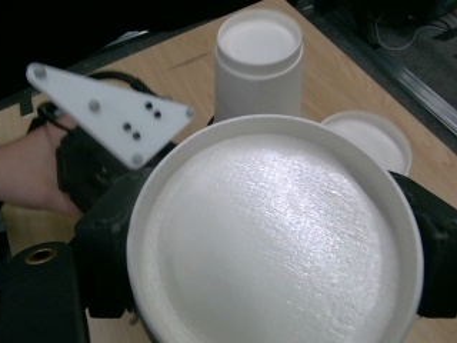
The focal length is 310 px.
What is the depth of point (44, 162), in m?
0.248
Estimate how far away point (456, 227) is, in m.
0.069
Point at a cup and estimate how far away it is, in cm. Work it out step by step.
Location: (259, 36)
Endpoints: (216, 65), (302, 65)
Span in pixels = 302 - 216 = 86 px
Physical span: about 6.2 cm
Distance = focal length * physical span / span in pixels = 310 * 6.2 / 86 = 22.3 cm
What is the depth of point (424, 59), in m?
1.401
